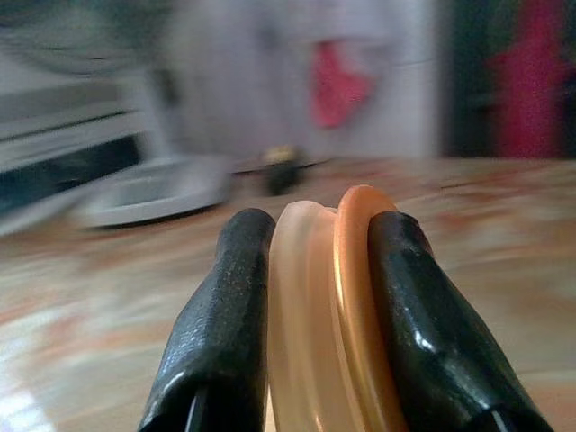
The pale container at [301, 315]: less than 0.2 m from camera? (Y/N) Y
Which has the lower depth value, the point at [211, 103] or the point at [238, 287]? the point at [238, 287]
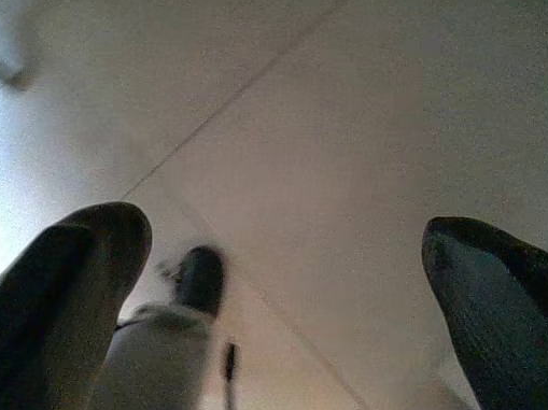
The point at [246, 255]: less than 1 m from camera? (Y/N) Y
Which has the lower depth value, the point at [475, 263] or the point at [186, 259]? the point at [475, 263]
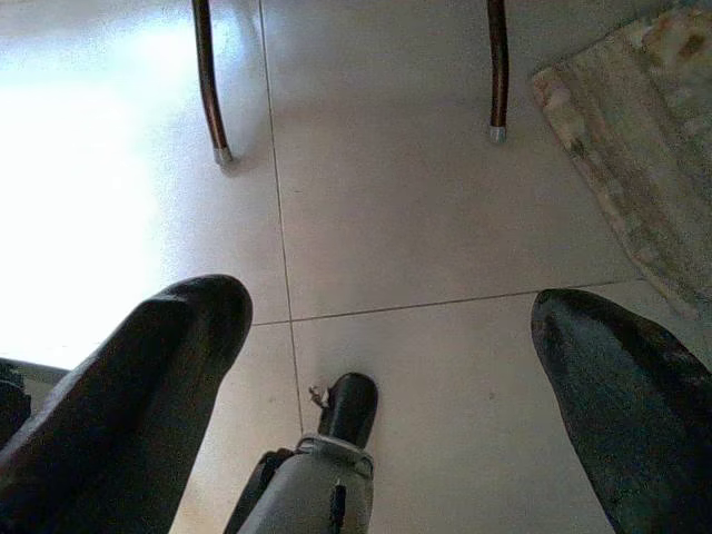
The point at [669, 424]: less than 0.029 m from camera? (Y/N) N
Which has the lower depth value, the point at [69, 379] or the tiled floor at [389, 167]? the point at [69, 379]
